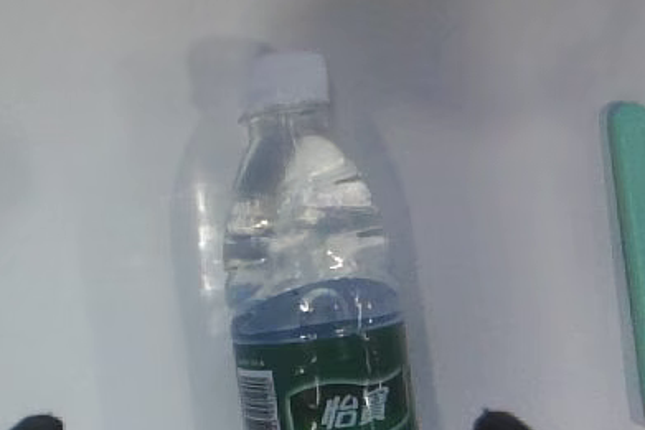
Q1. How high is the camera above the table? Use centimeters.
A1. roughly 31.1 cm

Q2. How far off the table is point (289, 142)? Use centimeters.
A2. roughly 3.5 cm

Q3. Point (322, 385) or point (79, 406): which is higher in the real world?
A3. point (322, 385)

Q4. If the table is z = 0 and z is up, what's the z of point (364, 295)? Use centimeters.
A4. roughly 4.8 cm

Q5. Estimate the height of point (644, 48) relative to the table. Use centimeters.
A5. roughly 0.0 cm

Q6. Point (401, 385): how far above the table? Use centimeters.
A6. roughly 4.9 cm

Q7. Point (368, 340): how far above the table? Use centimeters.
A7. roughly 5.4 cm

